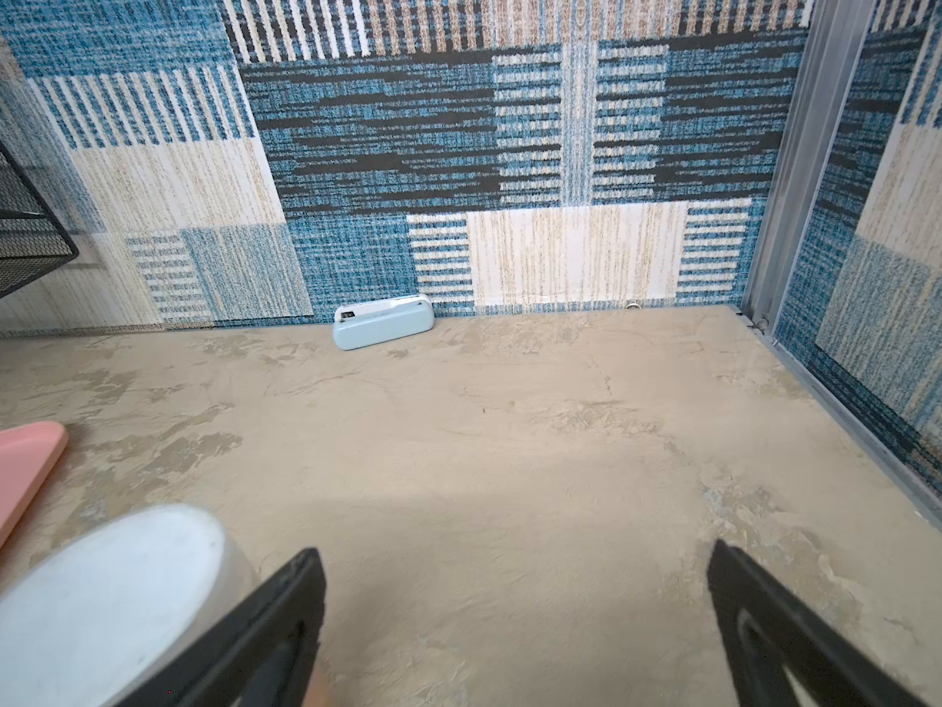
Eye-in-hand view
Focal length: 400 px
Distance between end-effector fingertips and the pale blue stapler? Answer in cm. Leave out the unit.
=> 37.4
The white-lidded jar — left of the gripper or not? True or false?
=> True.
